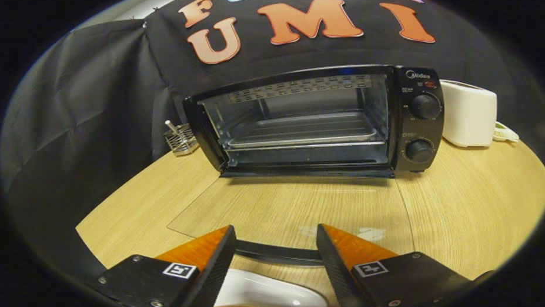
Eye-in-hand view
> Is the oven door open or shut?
Shut
> Would you say the spot at (x=333, y=212) is behind the spot at (x=214, y=149), depth-wise, from the camera's view?
no
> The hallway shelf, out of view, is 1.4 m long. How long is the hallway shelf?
The hallway shelf is 1.4 m long.
> How far off is the spot at (x=225, y=123) from whoever took this picture? Roughly is fine.
15 inches
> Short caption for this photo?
Gripper facing a black toaster oven
> I'd like the distance from the camera to the spot at (x=136, y=252). Roughly is fine.
8 inches
> I need to know if the glossy white dish at pixel (x=278, y=300) is closer than 12 inches to the camera.
yes
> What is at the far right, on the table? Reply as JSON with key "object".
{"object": "white appliance with a cord"}
